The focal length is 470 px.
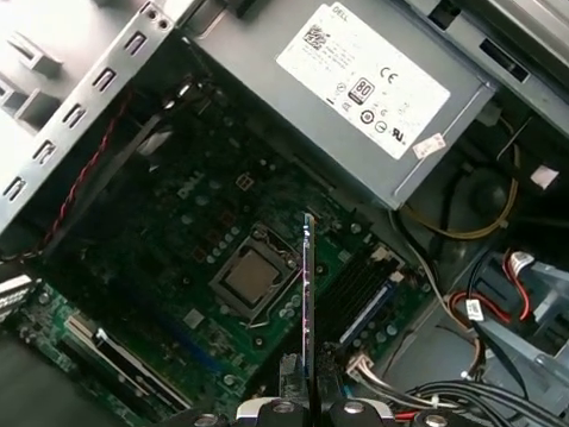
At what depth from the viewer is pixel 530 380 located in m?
0.32

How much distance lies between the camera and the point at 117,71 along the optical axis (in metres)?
0.21

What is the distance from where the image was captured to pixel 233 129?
372 mm

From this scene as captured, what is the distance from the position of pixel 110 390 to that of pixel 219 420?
316 mm

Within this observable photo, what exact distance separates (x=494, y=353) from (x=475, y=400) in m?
0.05

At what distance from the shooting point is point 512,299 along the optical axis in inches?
15.03

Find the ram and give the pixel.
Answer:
[308, 281]

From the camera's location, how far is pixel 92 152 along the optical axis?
228 mm

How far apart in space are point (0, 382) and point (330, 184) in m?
0.28

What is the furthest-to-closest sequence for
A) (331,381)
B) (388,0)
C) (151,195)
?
(151,195)
(388,0)
(331,381)

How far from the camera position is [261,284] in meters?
0.37

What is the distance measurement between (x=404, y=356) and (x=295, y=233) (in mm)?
136

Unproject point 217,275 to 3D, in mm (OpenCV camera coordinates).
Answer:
(-53, 48, 372)

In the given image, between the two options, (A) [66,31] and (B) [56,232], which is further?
(A) [66,31]

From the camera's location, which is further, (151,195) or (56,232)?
(151,195)

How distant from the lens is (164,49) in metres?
0.23

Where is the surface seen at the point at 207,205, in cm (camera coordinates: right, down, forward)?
(-6.1, -0.7, 37.3)

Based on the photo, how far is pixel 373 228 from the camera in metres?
0.38
